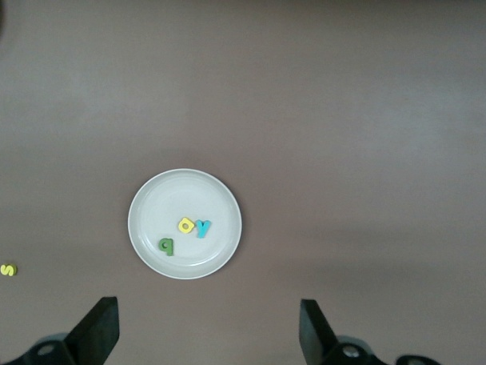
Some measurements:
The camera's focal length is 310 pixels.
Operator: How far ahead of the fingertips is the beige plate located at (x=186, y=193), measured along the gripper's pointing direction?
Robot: 15.5 in
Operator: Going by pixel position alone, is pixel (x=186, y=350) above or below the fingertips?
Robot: below
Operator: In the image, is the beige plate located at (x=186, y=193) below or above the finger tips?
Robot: above
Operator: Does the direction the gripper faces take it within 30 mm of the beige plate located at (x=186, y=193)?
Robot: nope
